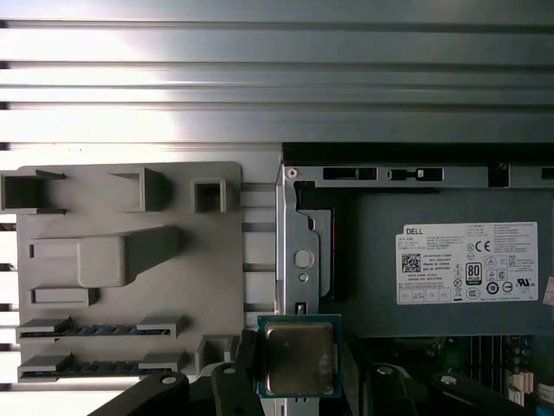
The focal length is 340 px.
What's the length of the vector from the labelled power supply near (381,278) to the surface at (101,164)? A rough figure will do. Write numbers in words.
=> twenty-eight centimetres
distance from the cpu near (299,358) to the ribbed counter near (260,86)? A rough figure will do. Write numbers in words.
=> twenty-seven centimetres
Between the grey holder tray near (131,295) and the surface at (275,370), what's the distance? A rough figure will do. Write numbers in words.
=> twenty-three centimetres
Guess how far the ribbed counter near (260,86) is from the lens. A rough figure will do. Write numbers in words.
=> thirty-four centimetres
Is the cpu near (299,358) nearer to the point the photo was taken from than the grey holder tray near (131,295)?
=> yes
